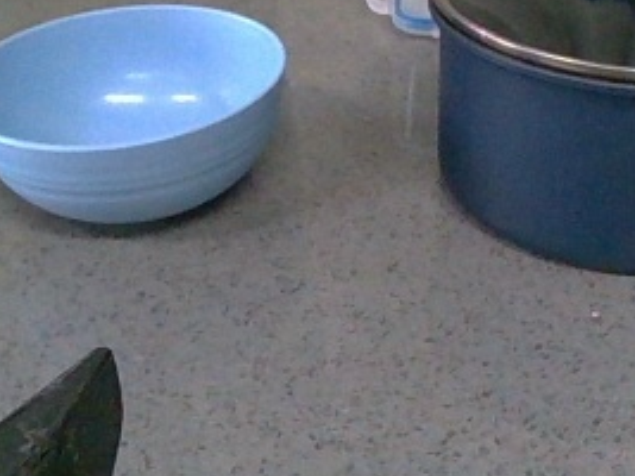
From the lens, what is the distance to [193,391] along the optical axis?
32.5cm

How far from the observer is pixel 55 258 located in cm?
39.1

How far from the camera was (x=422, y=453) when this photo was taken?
29.6cm

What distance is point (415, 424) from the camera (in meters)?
0.30

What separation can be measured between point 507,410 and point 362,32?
1.020 ft

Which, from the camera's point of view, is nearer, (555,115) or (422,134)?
(555,115)

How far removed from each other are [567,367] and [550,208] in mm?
63

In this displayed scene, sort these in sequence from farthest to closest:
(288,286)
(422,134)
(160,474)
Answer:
(422,134) → (288,286) → (160,474)

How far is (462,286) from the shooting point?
1.182ft

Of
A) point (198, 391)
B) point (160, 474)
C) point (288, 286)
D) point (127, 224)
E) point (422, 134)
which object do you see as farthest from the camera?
point (422, 134)

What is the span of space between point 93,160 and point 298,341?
0.10 meters

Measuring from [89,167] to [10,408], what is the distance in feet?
0.28

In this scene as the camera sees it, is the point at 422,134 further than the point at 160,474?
Yes

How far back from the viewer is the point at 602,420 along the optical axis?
0.30m

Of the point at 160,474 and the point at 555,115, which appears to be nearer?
the point at 160,474

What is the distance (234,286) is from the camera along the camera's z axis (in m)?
0.37

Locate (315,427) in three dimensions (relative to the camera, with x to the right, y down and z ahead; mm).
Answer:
(0, 60, 308)

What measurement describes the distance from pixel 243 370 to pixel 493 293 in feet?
0.32

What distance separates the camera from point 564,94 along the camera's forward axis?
318 mm

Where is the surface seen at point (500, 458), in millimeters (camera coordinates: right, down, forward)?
(56, 67, 291)

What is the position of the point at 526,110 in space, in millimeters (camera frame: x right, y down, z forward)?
(75, -46, 333)

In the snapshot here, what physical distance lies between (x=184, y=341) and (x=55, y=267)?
0.241ft

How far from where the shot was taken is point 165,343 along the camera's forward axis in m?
0.34
